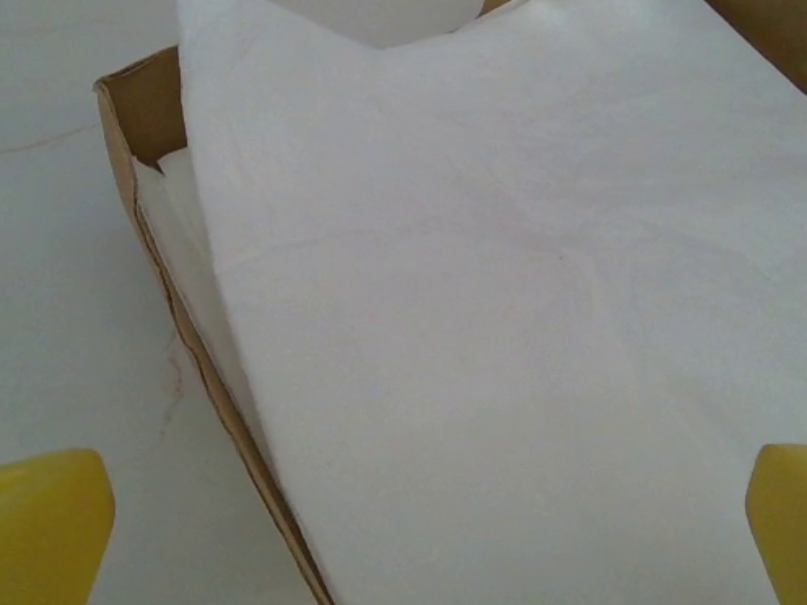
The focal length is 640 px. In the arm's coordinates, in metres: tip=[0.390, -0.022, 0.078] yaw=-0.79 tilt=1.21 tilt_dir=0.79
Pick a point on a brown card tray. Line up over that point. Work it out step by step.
Brown card tray: pixel (158, 163)
Where the gripper would land: (432, 545)
Offset right in the picture ≈ -0.083 m
Offset up in the picture ≈ 0.115 m
Picture right, in the arm's axes = (cos(yaw), sin(yaw)) = (cos(-0.79), sin(-0.79)) = (0.704, -0.710)
Picture up, in the arm's axes = (-sin(yaw), cos(yaw)) = (0.710, 0.704)
Move = offset right × picture right + offset up × picture up = -0.083 × (0.704, -0.710) + 0.115 × (0.710, 0.704) = (0.023, 0.140) m
Target = tip + move = (0.390, -0.022) + (0.023, 0.140) = (0.413, 0.118) m
Distance to move = √(0.023² + 0.140²) = 0.142 m
Lined up to begin with (within 0.02 m)? 0.142 ≥ 0.02, so no
